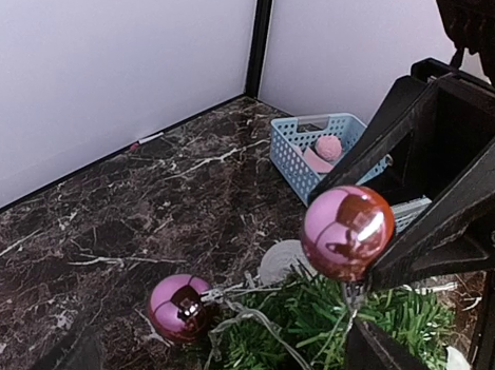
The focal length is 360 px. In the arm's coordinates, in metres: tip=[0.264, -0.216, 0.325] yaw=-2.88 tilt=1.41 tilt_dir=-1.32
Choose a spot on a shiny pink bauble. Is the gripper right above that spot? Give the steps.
Shiny pink bauble: pixel (349, 224)
Spot straight below the gripper: below the picture
Offset right in the picture ≈ 0.042 m
Offset up in the picture ≈ 0.038 m
Picture right, in the arm's axes = (cos(yaw), sin(yaw)) = (cos(-2.88), sin(-2.88)) = (-0.966, -0.259)
Picture up, in the arm's axes = (-sin(yaw), cos(yaw)) = (0.259, -0.966)
Move = offset right × picture right + offset up × picture up = 0.042 × (-0.966, -0.259) + 0.038 × (0.259, -0.966) = (-0.031, -0.048) m
Goal = tip + move = (0.264, -0.216) + (-0.031, -0.048) = (0.233, -0.264) m
Distance to move = √((-0.031)² + (-0.048)²) = 0.057 m
Lined up (within 0.02 m)? 0.057 ≥ 0.02, so no
